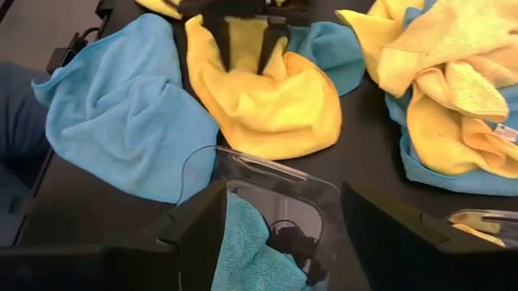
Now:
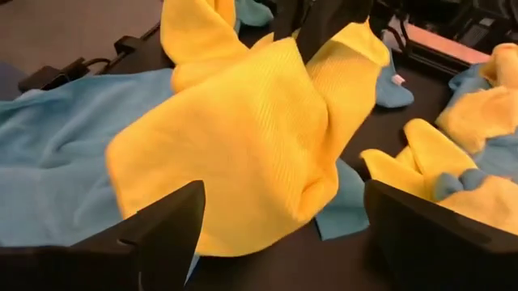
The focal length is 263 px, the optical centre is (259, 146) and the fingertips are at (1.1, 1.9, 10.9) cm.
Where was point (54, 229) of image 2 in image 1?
[117, 153]
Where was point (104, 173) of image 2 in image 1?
[131, 108]
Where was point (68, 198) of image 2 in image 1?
[116, 132]
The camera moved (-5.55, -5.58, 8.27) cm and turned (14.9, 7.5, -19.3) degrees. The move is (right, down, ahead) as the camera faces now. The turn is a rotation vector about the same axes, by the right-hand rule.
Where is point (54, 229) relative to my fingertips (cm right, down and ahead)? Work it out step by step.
In image 1: (117, 153)
Lens distortion: small
Without the rotation = (117, 153) rotated by (-14.9, -7.5, 19.3) degrees = (61, 166)
Disparity in y = 166 - 229 = -63 px
Pixels from centre = 166 - 146 = 20 px
Depth = (focal length * move down - pixels from centre * move ahead) / disparity = (263 * (-5.58) - 20 * 8.27) / (-63) = (-1467.54 - 165.4) / (-63) = -1632.94 / (-63) = 25.9 cm
Right of the camera: about -20.4 cm
Down from the camera: about 8.3 cm
From the fingertips = (right, down, depth) - fingertips = (-20.4, 8.3, 25.9) - (1.1, 1.9, 10.9) = (-21.5, 6.4, 15.0) cm
Between the fingers? no
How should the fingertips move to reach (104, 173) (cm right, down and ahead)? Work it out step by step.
In image 1: (131, 108)
Lens distortion: small
Without the rotation = (131, 108) rotated by (-14.9, -7.5, 19.3) degrees = (99, 127)
Disparity in y = 127 - 173 = -46 px
Pixels from centre = 127 - 146 = -19 px
Depth = (focal length * move down - pixels from centre * move ahead) / disparity = (263 * (-5.58) - (-19) * 8.27) / (-46) = (-1467.54 - (-157.13)) / (-46) = -1310.41 / (-46) = 28.5 cm
Right of the camera: about -17.0 cm
Down from the camera: about 2.9 cm
From the fingertips = (right, down, depth) - fingertips = (-17.0, 2.9, 28.5) - (1.1, 1.9, 10.9) = (-18.1, 1.0, 17.6) cm
Between the fingers? no
